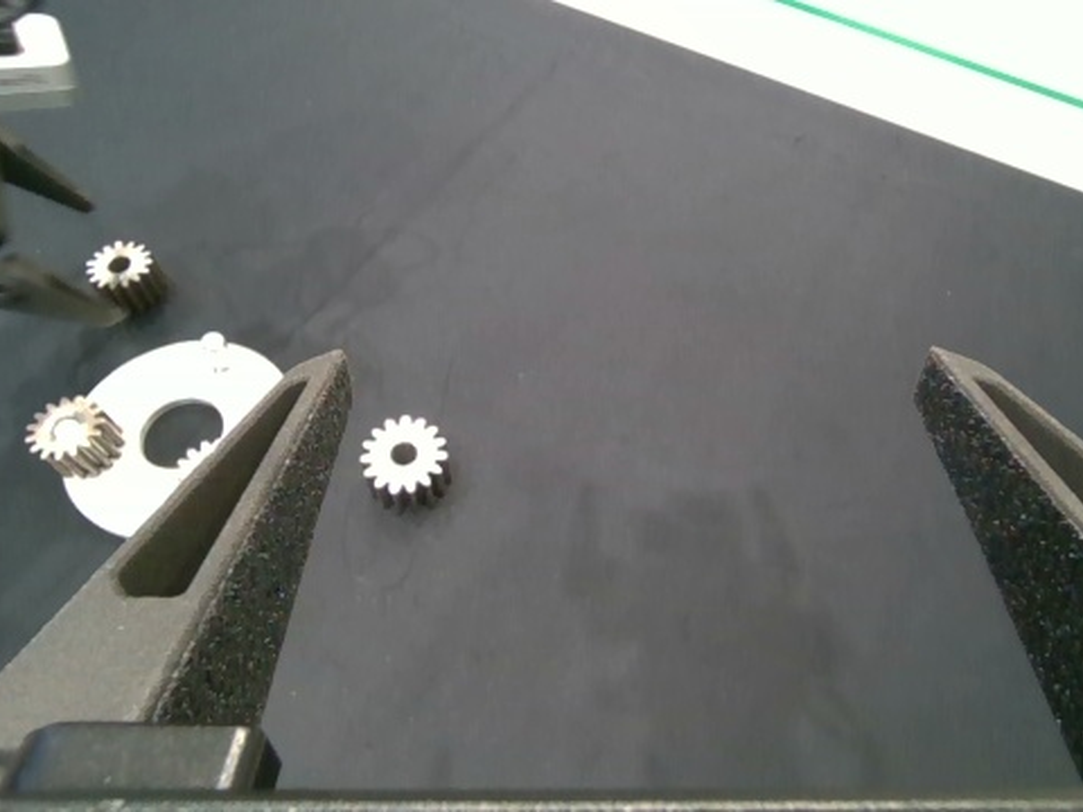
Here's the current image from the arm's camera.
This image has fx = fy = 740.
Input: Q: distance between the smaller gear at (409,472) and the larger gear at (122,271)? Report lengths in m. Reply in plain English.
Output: The segment joining the smaller gear at (409,472) and the larger gear at (122,271) has a length of 0.261 metres.
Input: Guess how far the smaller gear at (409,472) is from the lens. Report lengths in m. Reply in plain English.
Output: The camera sees the smaller gear at (409,472) at a depth of 0.430 metres.
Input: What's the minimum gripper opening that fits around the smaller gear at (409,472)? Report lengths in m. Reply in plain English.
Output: Edge to edge, the smaller gear at (409,472) spans 0.048 metres.
